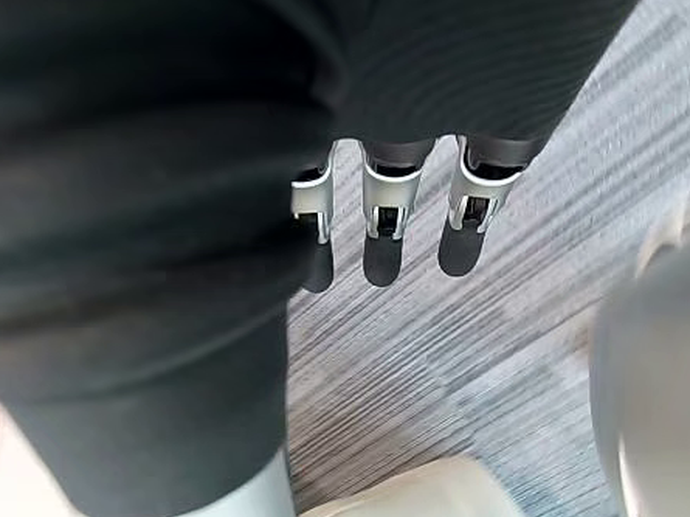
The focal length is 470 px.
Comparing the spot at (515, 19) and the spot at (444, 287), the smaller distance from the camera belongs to the spot at (515, 19).
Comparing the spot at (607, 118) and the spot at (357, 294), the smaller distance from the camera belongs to the spot at (607, 118).
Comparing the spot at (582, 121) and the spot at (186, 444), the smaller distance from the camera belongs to the spot at (186, 444).
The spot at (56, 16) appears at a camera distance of 4 cm.
